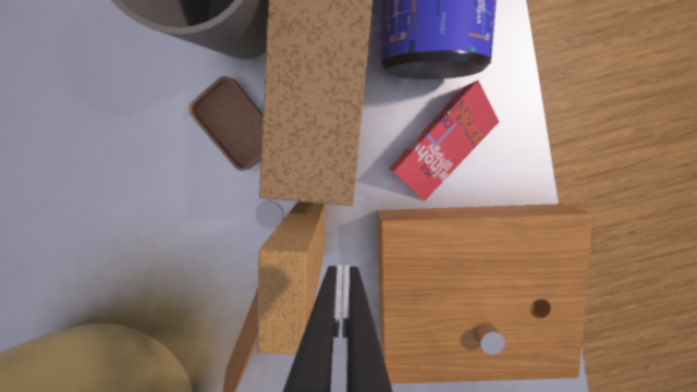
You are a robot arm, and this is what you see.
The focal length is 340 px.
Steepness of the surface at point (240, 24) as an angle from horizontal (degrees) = 84
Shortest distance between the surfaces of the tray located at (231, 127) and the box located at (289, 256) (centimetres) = 4.5
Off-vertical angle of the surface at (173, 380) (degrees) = 15
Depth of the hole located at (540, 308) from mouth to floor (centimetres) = 1.0
